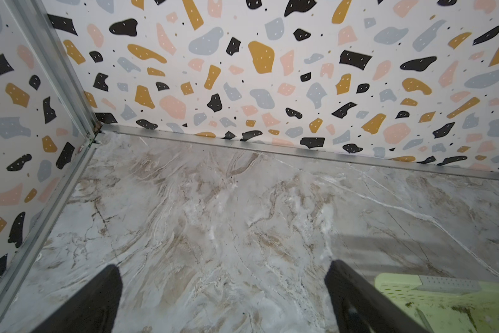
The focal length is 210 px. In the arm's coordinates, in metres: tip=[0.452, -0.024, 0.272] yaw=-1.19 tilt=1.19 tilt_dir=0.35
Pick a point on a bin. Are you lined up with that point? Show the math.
Bin: pixel (448, 296)
Where the gripper would land, going straight down: (206, 330)
Offset right in the image ≈ 0.334 m
Offset up in the image ≈ 0.031 m
Image right, in the arm's axes = (cos(yaw), sin(yaw)) = (cos(-1.19), sin(-1.19)) = (0.372, -0.928)
Image up, in the arm's axes = (-sin(yaw), cos(yaw)) = (0.928, 0.372)
Move = offset right · image right + offset up · image up = 0.334 · (0.372, -0.928) + 0.031 · (0.928, 0.372) = (0.153, -0.298) m
Target = tip + move = (0.452, -0.024) + (0.153, -0.298) = (0.605, -0.322) m
Distance to move = √(0.153² + (-0.298)²) = 0.335 m
Lined up (within 0.02 m)? 0.335 ≥ 0.02, so no
